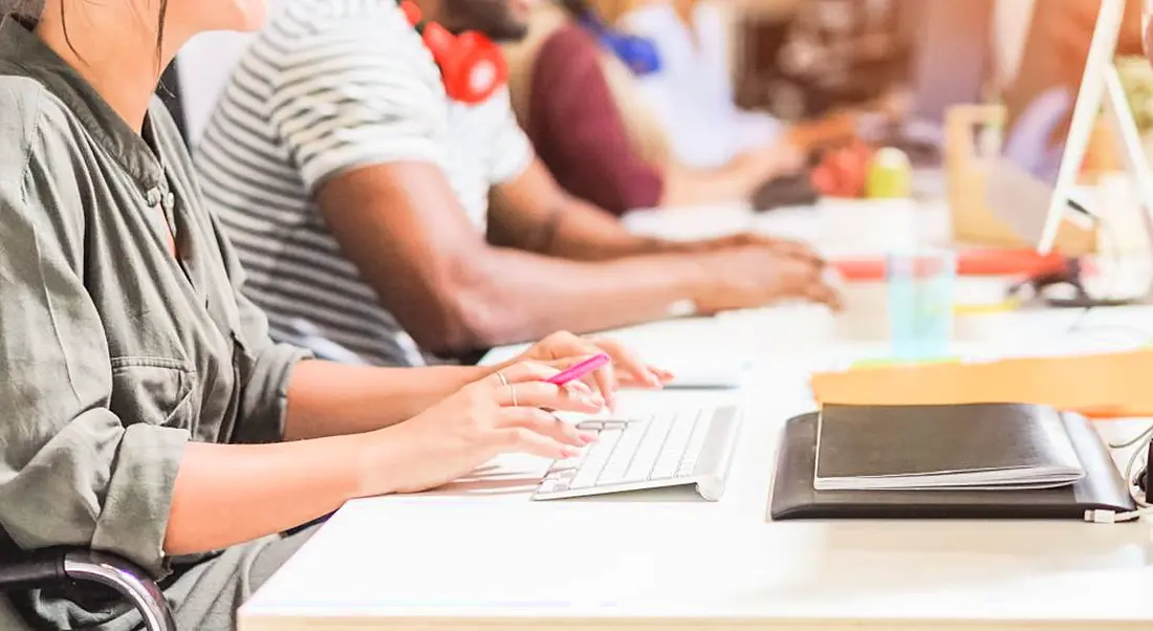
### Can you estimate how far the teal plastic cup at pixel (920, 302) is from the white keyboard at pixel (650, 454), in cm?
46.4

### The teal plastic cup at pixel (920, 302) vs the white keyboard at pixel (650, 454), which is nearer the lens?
white keyboard

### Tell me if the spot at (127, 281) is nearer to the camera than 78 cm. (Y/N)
N

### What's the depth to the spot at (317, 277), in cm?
186.9

